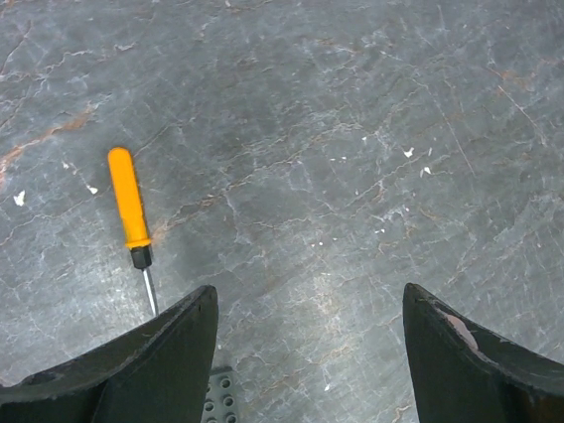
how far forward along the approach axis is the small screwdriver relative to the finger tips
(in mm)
156 mm.

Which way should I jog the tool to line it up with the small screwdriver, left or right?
Left.

